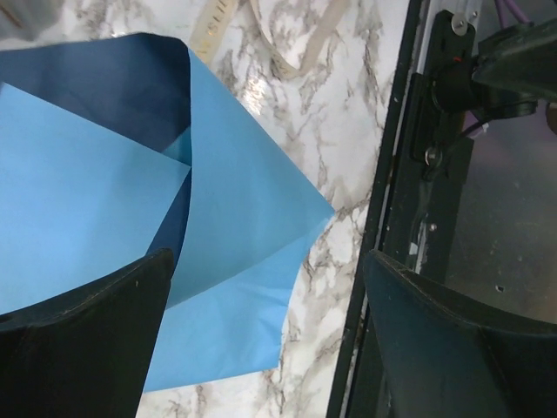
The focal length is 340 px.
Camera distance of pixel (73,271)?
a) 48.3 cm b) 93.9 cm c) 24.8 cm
c
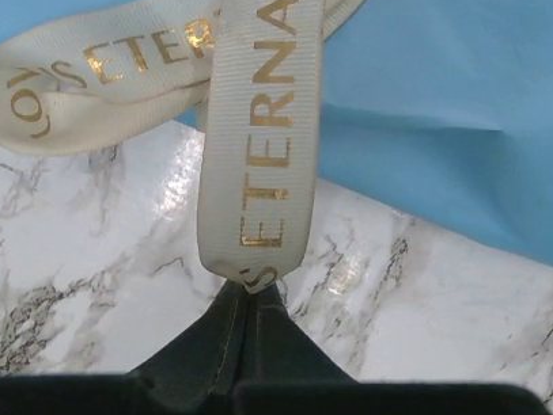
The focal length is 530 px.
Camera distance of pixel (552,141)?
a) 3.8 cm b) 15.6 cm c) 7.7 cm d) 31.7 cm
b
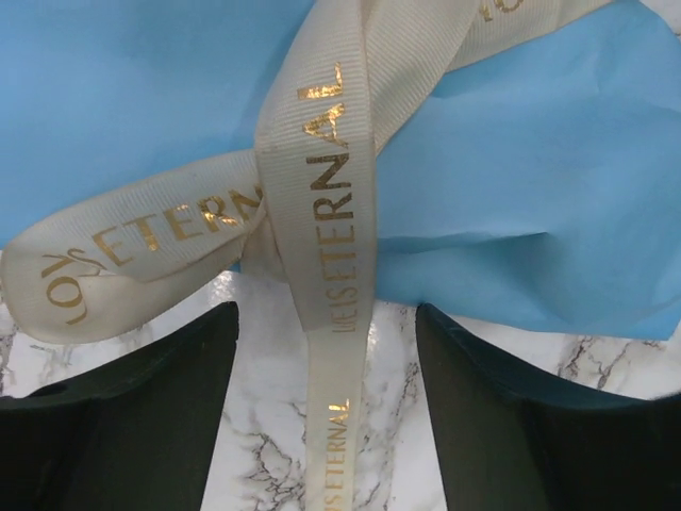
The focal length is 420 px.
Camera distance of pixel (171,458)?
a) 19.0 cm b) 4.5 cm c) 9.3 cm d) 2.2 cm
c
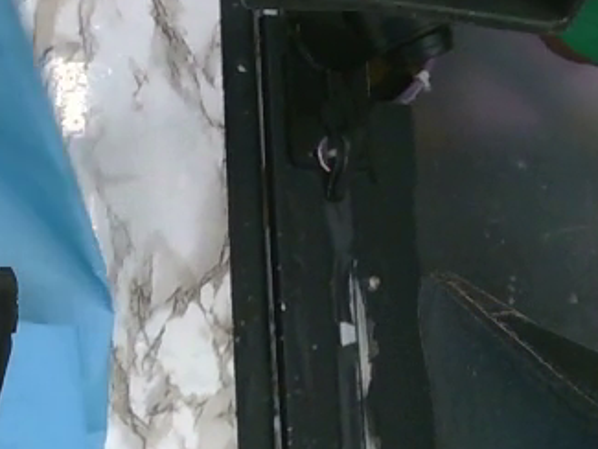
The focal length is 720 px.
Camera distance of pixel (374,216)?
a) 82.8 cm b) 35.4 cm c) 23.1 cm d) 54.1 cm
d
